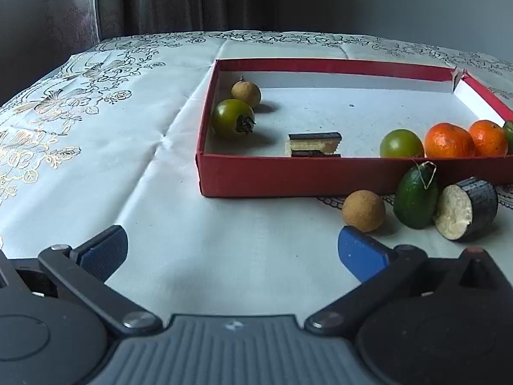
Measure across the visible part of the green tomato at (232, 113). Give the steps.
Real size ≈ 3.2 cm
Edges: (232, 99), (232, 139)
Size in the image = 139 − 99 = 40 px
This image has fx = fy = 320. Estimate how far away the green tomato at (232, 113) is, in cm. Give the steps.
Distance = focal length × real size ÷ size in the image = 320 × 3.2 ÷ 40 = 25.6 cm
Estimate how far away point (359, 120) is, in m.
0.29
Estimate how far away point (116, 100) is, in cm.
34.6
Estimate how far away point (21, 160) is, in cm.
24.9
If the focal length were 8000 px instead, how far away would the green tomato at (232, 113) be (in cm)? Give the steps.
Distance = focal length × real size ÷ size in the image = 8000 × 3.2 ÷ 40 = 640.0 cm
